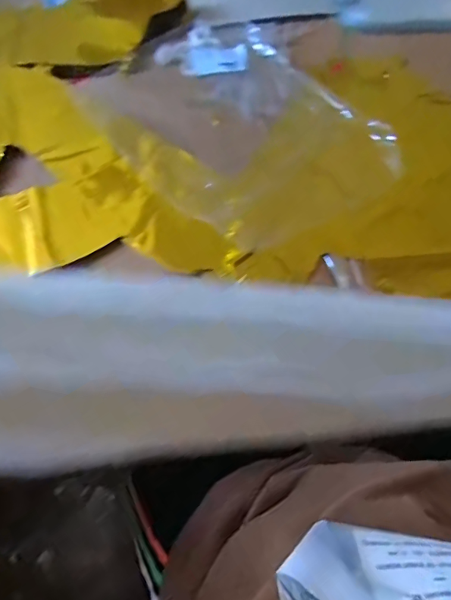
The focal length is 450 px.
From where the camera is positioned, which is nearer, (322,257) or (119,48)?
(322,257)

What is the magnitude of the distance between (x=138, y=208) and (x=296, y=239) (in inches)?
5.90

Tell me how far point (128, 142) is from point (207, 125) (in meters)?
0.088

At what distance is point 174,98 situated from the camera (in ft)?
1.651

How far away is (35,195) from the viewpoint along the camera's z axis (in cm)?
42.9

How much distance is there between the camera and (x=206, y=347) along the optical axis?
9.5 cm

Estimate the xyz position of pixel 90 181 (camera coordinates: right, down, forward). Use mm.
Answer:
(-131, -115, 437)

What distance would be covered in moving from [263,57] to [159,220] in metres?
0.261

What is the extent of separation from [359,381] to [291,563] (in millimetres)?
232

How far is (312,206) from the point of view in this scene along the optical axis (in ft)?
1.401

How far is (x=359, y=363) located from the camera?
0.324ft

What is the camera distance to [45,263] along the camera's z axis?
394 mm

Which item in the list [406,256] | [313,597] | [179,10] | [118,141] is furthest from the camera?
[179,10]

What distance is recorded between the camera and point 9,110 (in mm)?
483

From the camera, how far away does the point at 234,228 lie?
42.0cm

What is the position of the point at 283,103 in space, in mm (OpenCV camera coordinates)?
(64, -217, 498)

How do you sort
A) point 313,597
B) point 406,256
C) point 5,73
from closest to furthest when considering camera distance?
1. point 313,597
2. point 406,256
3. point 5,73

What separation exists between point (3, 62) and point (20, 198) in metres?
0.212

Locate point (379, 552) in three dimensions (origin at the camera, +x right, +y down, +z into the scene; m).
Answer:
(0.100, 0.165, 0.294)

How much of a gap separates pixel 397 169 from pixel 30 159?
36.3cm

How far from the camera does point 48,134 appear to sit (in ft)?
1.518

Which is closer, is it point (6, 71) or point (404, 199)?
point (404, 199)

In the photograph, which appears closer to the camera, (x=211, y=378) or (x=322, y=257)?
(x=211, y=378)
